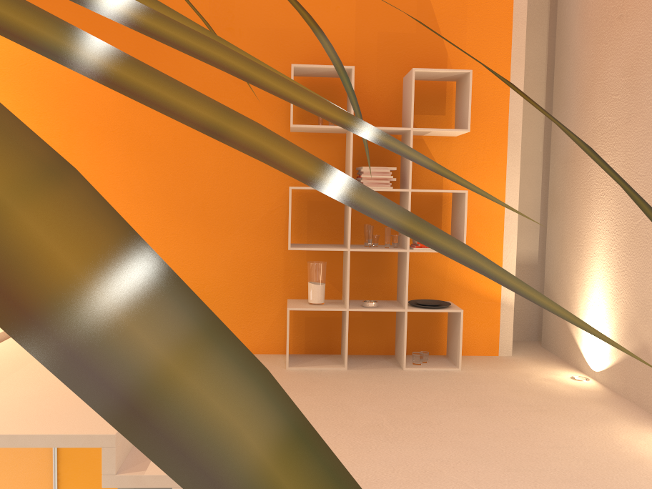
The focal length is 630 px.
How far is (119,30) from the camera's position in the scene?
14.3 feet

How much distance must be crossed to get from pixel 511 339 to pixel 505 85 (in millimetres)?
1859

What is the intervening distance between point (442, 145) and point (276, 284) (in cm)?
156

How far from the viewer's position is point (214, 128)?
20 centimetres

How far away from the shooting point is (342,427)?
3.20m

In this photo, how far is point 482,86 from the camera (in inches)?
179

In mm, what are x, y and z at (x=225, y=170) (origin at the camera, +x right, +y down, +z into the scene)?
(-712, -525, 4488)

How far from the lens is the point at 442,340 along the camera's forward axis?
4.68 meters

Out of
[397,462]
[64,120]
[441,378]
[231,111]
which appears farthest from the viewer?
[64,120]

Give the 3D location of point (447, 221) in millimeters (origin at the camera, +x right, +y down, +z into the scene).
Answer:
(886, -164, 4608)

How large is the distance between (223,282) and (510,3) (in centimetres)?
286

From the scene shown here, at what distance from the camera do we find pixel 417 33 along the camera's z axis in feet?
14.7

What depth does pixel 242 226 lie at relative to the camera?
453 cm

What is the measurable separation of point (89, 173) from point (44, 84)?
0.67 meters

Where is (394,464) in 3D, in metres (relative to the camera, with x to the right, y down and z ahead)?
(0.30, 0.96, 2.78)

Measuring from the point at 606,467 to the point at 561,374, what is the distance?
1.48m

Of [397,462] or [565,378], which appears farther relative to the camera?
[565,378]

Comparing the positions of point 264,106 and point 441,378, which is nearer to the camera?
point 441,378

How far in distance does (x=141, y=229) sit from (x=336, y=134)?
1.54 m

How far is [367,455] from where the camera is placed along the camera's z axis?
2.87 meters

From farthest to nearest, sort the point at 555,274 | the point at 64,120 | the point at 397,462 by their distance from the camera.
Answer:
the point at 555,274
the point at 64,120
the point at 397,462

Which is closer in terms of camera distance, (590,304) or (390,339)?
(590,304)

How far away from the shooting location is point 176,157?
4462 millimetres
